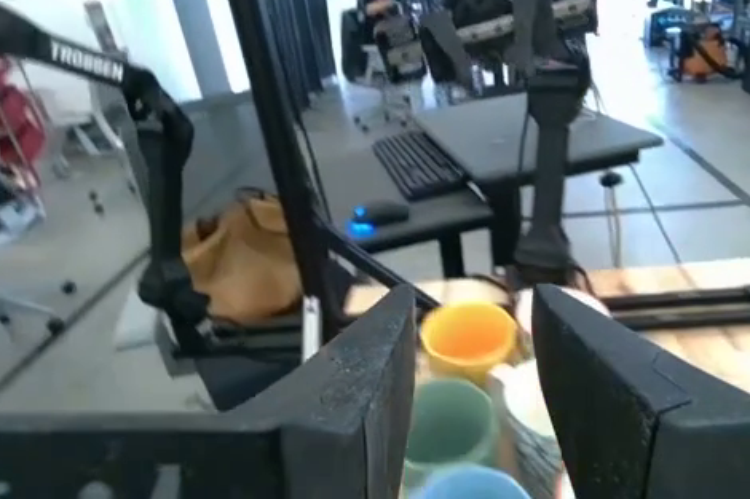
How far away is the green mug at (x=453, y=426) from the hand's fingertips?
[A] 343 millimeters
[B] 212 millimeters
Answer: A
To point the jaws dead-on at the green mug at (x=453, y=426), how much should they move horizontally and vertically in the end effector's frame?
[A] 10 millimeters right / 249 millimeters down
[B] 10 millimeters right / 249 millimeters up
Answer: A
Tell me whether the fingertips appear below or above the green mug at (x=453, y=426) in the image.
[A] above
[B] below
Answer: A
